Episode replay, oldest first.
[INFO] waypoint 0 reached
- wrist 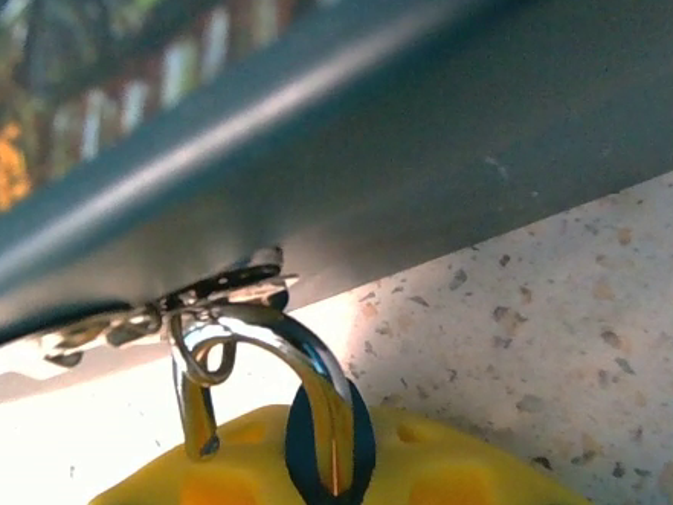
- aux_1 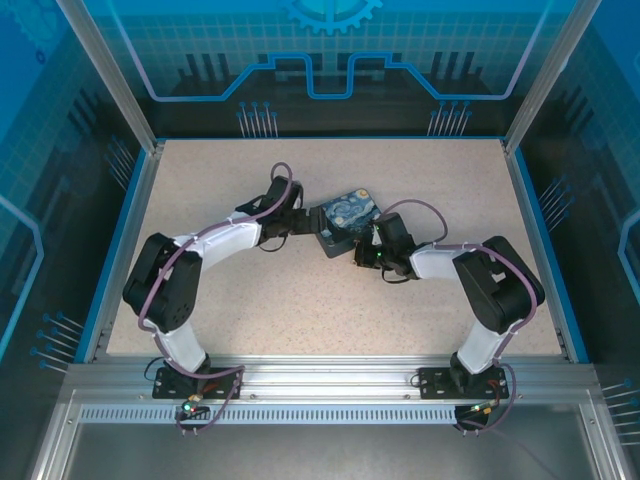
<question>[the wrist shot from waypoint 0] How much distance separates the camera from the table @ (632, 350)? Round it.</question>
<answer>8 cm.</answer>
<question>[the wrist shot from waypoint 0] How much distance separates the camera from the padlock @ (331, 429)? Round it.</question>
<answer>7 cm.</answer>
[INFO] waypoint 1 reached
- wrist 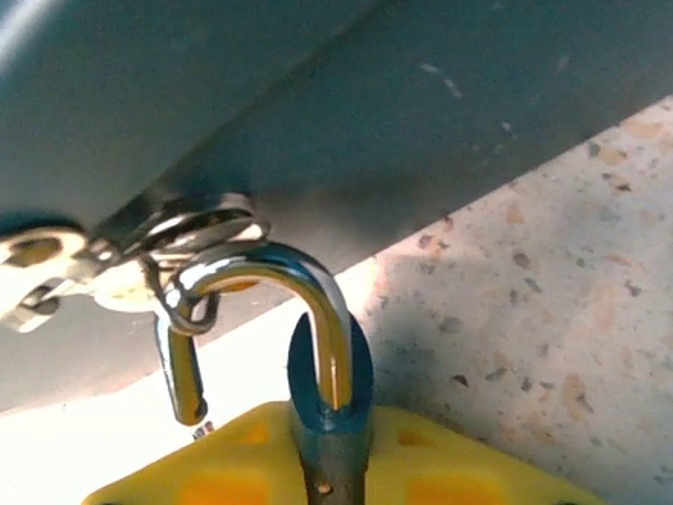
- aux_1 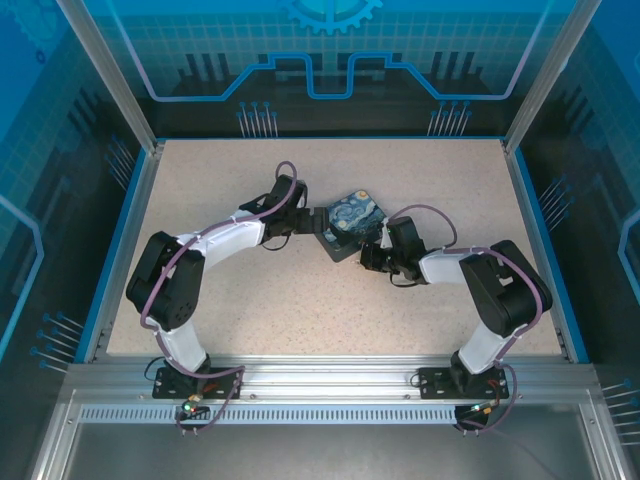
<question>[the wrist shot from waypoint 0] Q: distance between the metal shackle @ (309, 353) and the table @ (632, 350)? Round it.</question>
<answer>5 cm.</answer>
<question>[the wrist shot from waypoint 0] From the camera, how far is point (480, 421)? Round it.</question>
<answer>9 cm.</answer>
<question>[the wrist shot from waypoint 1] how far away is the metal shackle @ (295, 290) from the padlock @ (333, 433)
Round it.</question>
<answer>2 cm.</answer>
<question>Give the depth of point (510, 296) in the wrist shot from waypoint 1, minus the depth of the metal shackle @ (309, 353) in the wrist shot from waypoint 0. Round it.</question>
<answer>2 cm.</answer>
